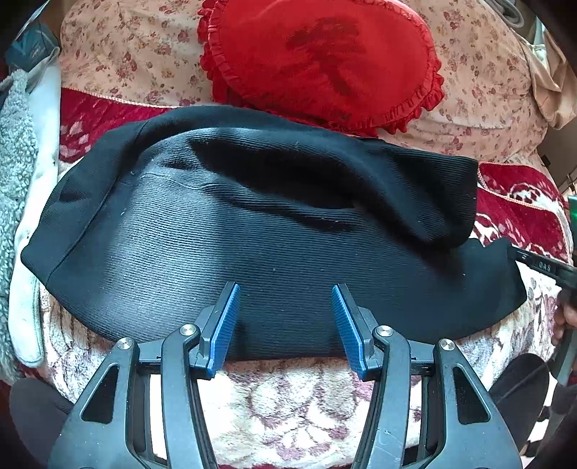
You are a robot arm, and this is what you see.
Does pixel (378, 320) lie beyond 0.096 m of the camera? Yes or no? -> Yes.
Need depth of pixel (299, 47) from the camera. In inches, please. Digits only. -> 9
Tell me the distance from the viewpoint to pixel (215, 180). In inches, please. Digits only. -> 7
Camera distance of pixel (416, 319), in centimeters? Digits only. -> 15
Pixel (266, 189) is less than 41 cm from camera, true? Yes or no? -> Yes.
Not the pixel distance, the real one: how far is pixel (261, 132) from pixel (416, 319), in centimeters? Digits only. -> 20
